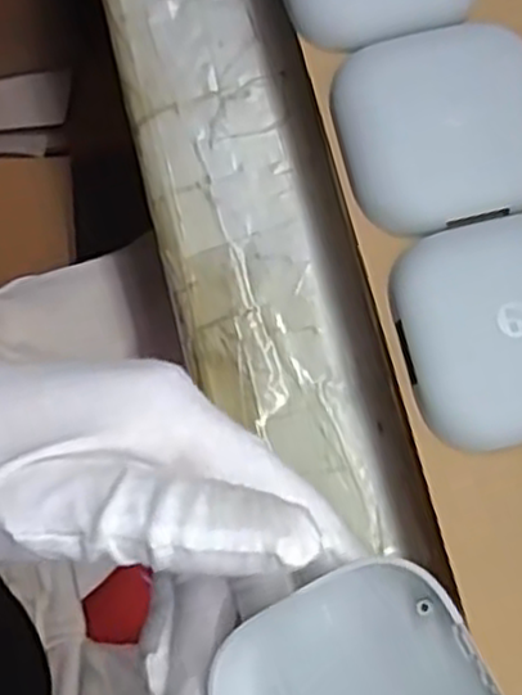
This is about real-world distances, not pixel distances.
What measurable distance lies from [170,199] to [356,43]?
9.1 cm

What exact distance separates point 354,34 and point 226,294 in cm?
9.8

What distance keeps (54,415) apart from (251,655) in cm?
7.6

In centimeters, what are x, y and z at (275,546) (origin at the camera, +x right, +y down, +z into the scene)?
(0.3, 4.2, 18.3)

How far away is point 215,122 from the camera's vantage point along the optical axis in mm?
330

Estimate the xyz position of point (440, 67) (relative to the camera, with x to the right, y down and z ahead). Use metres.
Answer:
(0.057, -0.088, 0.276)

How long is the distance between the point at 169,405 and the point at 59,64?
0.642m

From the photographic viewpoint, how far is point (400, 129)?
27.4 centimetres

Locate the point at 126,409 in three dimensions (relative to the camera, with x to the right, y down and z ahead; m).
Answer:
(-0.031, 0.015, 0.211)

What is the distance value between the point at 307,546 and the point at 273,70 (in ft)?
0.678

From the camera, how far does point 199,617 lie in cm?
23.5

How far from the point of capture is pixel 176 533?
0.618ft

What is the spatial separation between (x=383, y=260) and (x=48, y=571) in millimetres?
276

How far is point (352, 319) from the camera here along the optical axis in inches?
12.21

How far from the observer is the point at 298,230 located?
318mm

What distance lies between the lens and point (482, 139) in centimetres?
26.9

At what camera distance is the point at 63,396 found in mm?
212

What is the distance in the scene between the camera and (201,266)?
1.054 ft
